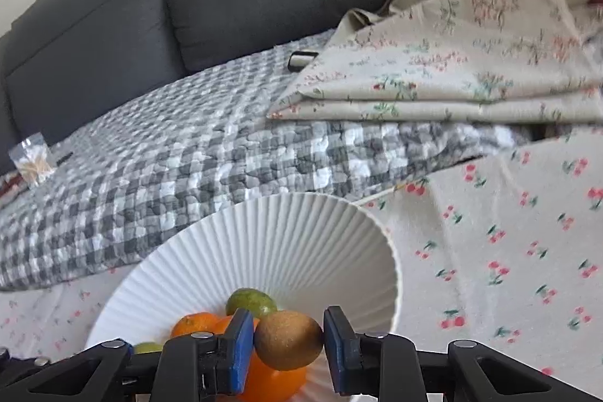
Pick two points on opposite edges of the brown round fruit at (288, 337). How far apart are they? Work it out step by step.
Real size ~ 2.0 cm
Edges: (288, 310), (288, 370)
Size in pixels = 370 - 310 = 60 px
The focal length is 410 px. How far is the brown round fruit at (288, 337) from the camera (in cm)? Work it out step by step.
Depth = focal length * real size / size in pixels = 410 * 2.0 / 60 = 13.7 cm
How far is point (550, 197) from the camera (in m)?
0.230
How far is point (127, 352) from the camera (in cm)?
8.7
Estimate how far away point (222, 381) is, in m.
0.094
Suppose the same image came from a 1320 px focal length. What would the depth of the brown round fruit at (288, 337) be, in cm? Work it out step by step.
Depth = focal length * real size / size in pixels = 1320 * 2.0 / 60 = 44.0 cm
